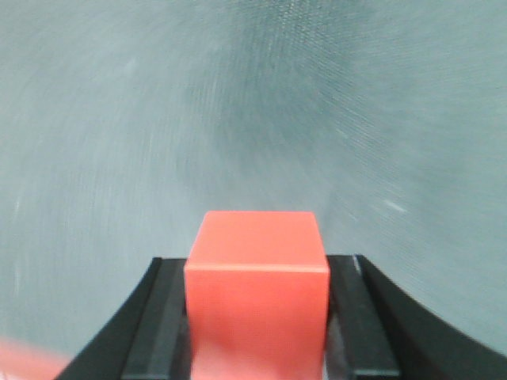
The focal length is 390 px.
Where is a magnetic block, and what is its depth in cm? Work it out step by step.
Pixel: (257, 268)
Edge pixels: (186, 295), (328, 295)
Size in the image = 328 − 186 = 142 px
True size ≈ 3.4 cm
Depth = focal length × true size / size in the image = 390 × 3.4 / 142 = 9.3 cm
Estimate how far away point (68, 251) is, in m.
0.23
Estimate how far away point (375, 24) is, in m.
0.19
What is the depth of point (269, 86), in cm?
20.3
